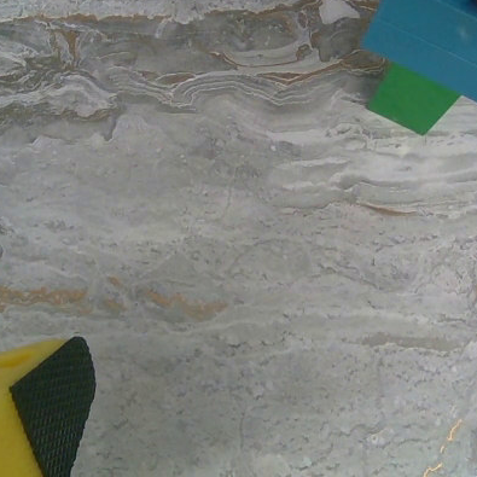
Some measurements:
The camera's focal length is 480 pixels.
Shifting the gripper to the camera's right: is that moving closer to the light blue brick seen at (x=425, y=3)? yes
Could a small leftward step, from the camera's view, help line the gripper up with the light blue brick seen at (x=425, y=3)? no
